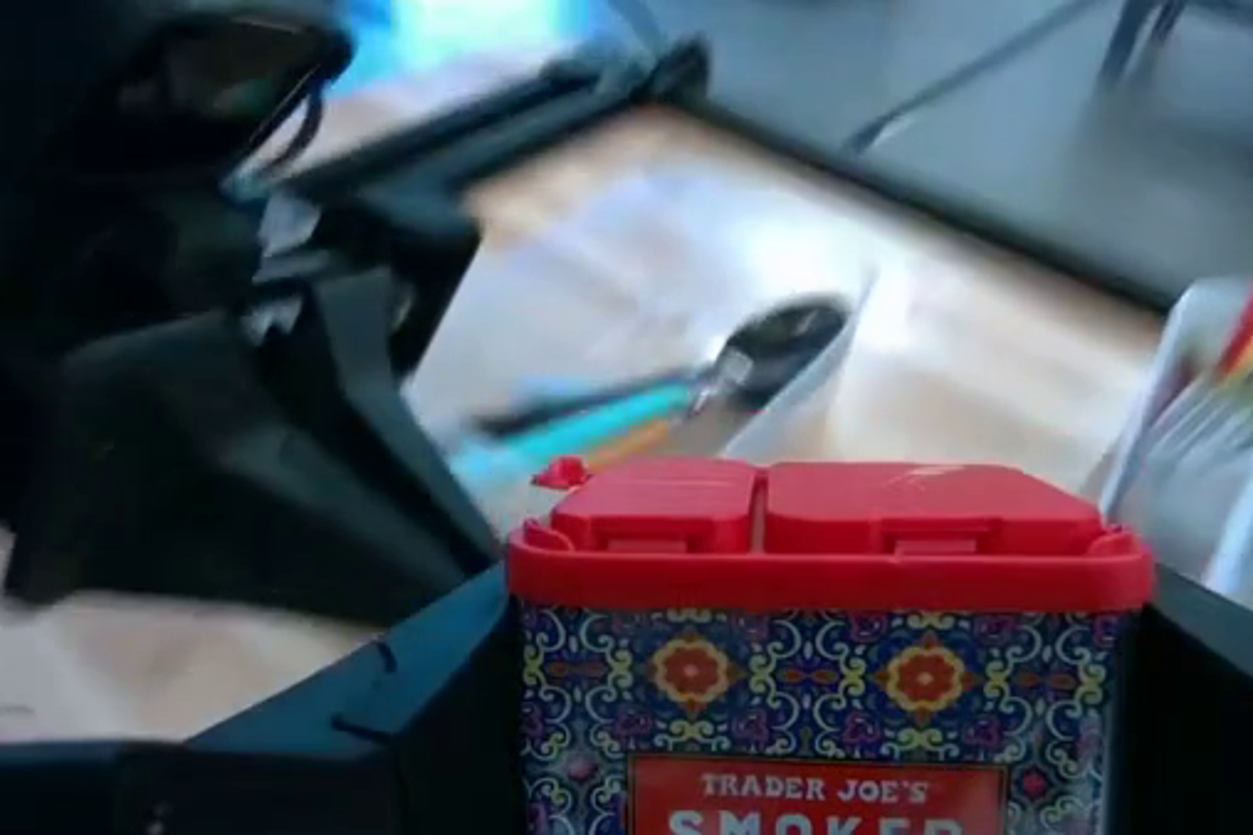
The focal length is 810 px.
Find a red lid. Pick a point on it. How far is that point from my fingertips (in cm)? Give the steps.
Where the fingertips would meet: pixel (818, 576), depth ≈ 10.9 cm
Red lid: pixel (688, 532), depth ≈ 8.0 cm
Forward = object depth - fingertip depth = 8.0 - 10.9 = -2.9 cm
Right of the fingertips ≈ -1.6 cm
Down from the fingertips ≈ -0.9 cm
Distance = sqrt(forward^2 + right^2 + down^2) = sqrt((-2.9)^2 + (-1.6)^2 + (-0.9)^2) = 3.4 cm
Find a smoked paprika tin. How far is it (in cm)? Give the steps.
Pixel: (826, 631)
Opposite edges: (525, 674), (1118, 674)
Size in pixels = 1118 - 525 = 593 px
True size ≈ 5.5 cm
Distance = focal length * true size / size in pixels = 810 * 5.5 / 593 = 7.5 cm
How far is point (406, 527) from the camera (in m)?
0.149
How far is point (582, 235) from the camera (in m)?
0.511
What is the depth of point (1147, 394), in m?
0.317
